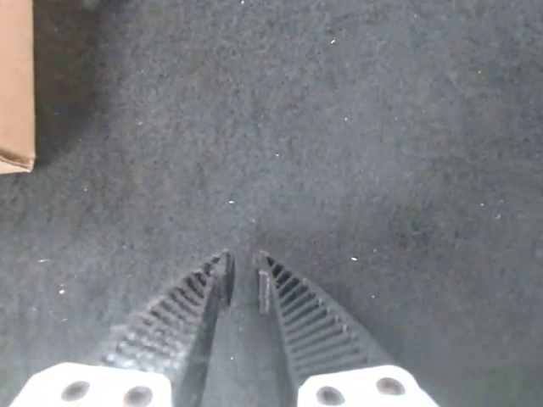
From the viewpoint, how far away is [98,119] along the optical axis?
0.154 metres

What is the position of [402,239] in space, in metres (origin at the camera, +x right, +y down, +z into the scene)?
(0.051, 0.015, 0.145)

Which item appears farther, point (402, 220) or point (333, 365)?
point (402, 220)

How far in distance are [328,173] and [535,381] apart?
0.108 metres

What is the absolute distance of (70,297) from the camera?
0.150 m

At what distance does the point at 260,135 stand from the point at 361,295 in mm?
72

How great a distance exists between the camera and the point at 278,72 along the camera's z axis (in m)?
0.151

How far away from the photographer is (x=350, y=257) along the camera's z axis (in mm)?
146

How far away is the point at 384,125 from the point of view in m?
0.147

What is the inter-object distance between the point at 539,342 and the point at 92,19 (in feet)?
0.697

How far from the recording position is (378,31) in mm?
149

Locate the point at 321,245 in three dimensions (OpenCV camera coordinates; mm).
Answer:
(21, 18, 147)

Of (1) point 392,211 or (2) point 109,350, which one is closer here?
(2) point 109,350

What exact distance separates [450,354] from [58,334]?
0.149m

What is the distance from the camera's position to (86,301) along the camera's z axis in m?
0.150

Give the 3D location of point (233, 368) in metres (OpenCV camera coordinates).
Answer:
(-0.013, 0.064, 0.146)

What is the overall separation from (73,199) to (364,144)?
0.116 m

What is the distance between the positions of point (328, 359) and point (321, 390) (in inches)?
0.40

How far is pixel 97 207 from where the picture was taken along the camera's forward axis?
0.498 ft

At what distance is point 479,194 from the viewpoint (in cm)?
14.5
